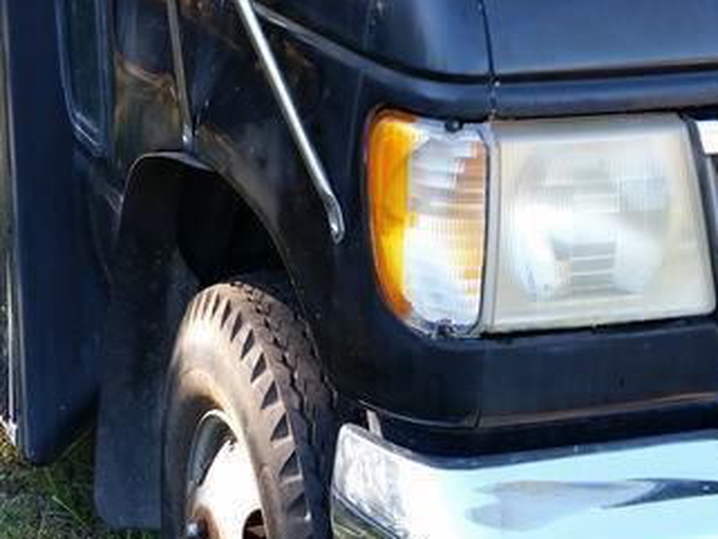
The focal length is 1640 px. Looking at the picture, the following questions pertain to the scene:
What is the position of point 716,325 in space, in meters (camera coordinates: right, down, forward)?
(0.48, 0.07, 2.19)

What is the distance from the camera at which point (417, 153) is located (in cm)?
205

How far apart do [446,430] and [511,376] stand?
11 cm

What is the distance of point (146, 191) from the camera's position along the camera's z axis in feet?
9.28

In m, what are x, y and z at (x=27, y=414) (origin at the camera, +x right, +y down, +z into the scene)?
(-0.65, 0.28, 3.22)

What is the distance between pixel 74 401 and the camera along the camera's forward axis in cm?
324

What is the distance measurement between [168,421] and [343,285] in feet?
2.64

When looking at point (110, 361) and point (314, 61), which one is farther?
point (110, 361)

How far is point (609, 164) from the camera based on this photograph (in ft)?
6.83

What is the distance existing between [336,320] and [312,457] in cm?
27

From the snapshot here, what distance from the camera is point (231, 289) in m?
2.64

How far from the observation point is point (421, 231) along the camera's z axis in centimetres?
208

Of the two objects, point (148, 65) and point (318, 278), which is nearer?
point (318, 278)

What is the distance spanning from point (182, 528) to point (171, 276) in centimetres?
47

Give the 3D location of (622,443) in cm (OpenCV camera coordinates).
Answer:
(35, 23, 217)

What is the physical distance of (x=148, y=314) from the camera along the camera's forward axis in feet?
10.1

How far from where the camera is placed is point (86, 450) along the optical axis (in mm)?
4085

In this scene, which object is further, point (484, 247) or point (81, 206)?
point (81, 206)

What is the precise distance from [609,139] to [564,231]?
5.1 inches

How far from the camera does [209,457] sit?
2.81m

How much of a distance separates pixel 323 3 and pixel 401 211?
30cm
